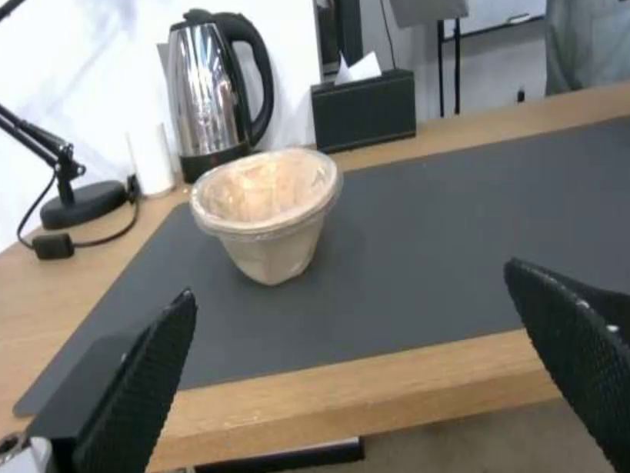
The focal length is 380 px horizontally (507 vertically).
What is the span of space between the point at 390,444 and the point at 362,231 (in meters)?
0.973

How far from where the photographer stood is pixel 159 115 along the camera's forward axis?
84.4cm

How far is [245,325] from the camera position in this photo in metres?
0.312

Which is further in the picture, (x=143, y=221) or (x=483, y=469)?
(x=483, y=469)

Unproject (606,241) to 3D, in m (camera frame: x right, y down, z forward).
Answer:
(0.242, 0.003, 0.310)

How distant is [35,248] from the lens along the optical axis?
530 millimetres

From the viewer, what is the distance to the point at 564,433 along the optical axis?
1168mm

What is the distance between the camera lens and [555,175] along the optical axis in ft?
1.459

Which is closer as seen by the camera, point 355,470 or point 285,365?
point 285,365

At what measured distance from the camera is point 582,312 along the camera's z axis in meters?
0.087

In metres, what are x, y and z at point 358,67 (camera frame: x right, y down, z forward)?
(0.089, -0.257, 0.773)

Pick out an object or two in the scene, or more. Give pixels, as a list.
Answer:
- bowl (266, 211)

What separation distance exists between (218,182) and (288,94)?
1.450ft

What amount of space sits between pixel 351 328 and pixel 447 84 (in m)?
2.783

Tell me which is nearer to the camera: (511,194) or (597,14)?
(511,194)

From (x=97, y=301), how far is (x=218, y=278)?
0.132 m

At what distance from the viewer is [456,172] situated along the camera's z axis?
1.713 ft

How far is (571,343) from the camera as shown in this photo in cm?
9.1
